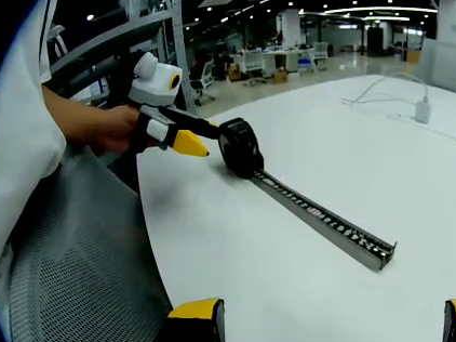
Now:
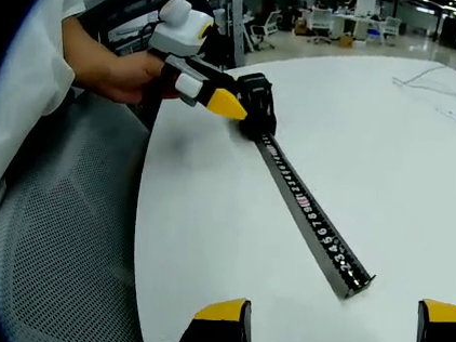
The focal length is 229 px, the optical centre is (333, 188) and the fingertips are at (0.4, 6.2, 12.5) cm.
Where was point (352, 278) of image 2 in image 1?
[379, 251]
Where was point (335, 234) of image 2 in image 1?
[351, 226]
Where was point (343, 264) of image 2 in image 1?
[367, 245]
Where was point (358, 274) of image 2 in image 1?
[382, 247]
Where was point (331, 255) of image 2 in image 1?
[356, 242]
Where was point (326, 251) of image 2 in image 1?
[351, 240]
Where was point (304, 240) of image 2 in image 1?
[328, 241]
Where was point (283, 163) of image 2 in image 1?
[284, 189]
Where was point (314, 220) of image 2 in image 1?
[331, 222]
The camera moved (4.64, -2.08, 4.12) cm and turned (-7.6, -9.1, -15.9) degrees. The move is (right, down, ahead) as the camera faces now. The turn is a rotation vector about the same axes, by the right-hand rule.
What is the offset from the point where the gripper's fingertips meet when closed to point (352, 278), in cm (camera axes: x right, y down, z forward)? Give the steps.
Match in image 1: (379, 251)
Lens distortion: small
Without the rotation = (379, 251) rotated by (7.6, 9.1, 15.9) degrees = (400, 237)
Parallax in x = 400 - 352 = 48 px
Pixels from centre = 400 - 333 = 67 px
Depth = (focal length * move right - pixels from centre * move ahead) / parallax = (229 * 4.64 - 67 * 4.12) / 48 = (1062.56 - 276.04) / 48 = 786.52 / 48 = 16.4 cm
Right of the camera ~ 1.4 cm
Down from the camera ~ 6.7 cm
Offset = (right, down, depth) - fingertips = (1.4, 6.7, 16.4) - (0.4, 6.2, 12.5) = (1.0, 0.5, 3.9) cm
Would the fingertips close on that exact spot? no
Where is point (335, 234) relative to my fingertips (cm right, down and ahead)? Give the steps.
Match in image 1: (351, 226)
Lens distortion: small
Without the rotation = (351, 226) rotated by (7.6, 9.1, 15.9) degrees = (380, 205)
Parallax in x = 380 - 335 = 45 px
Pixels from centre = 380 - 333 = 47 px
Depth = (focal length * move right - pixels from centre * move ahead) / parallax = (229 * 4.64 - 47 * 4.12) / 45 = (1062.56 - 193.64) / 45 = 868.92 / 45 = 19.3 cm
Right of the camera = (x - centre x) * depth / focal length = (335 - 333) * 19.3 / 229 = 0.2 cm
Down from the camera = (y - centre y) * depth / focal length = (234 - 188) * 19.3 / 229 = 3.9 cm
Offset = (right, down, depth) - fingertips = (0.2, 3.9, 19.3) - (0.4, 6.2, 12.5) = (-0.2, -2.3, 6.8) cm
Would the fingertips close on that exact spot? no
